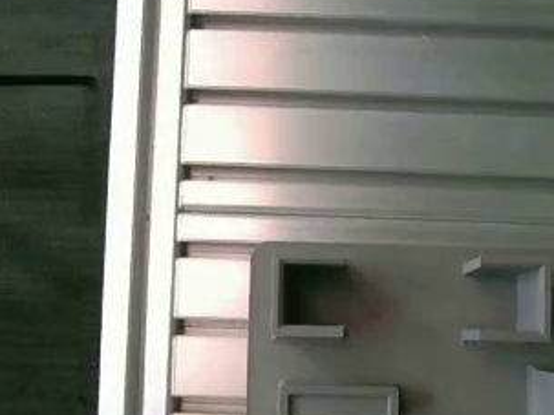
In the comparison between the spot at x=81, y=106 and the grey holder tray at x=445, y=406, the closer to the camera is the grey holder tray at x=445, y=406.
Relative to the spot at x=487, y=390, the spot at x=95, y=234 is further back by 92 cm.
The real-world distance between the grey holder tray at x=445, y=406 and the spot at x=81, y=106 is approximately 108 cm.
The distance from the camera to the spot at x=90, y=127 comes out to 130 cm.
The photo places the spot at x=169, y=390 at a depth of 37 cm.
